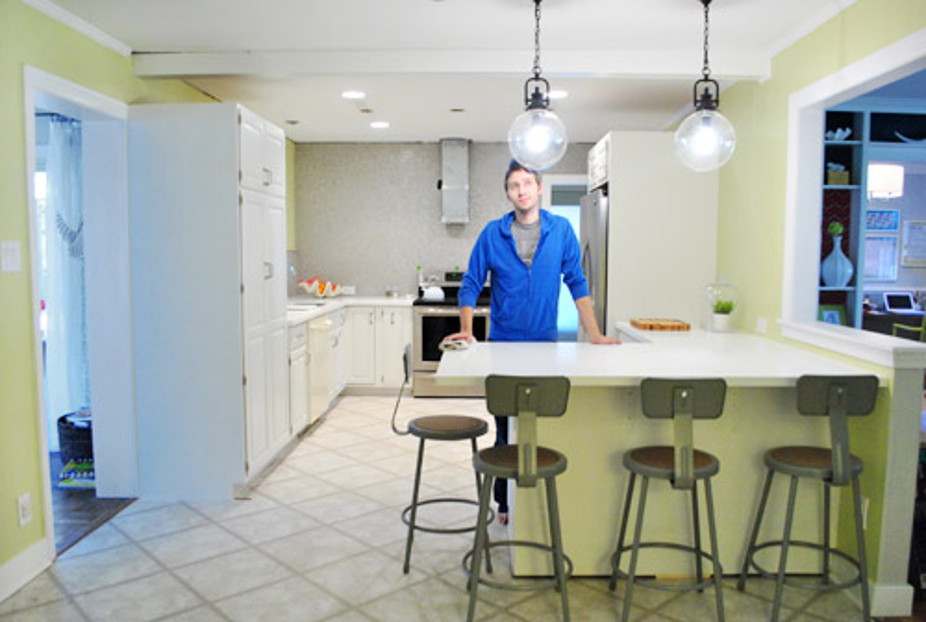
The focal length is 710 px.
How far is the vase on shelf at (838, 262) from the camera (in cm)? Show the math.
Opposite edges: (837, 236), (837, 288)
True size ~ 28.7 cm
Size in pixels = 288 - 236 = 52 px
Distance from the camera = focal length * true size / size in pixels = 710 * 28.7 / 52 = 391.9 cm
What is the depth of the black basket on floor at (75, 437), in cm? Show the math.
Opposite edges: (76, 411), (76, 463)
True size ~ 29.2 cm
Size in pixels = 463 - 411 = 52 px
Distance from the camera = focal length * true size / size in pixels = 710 * 29.2 / 52 = 398.7 cm
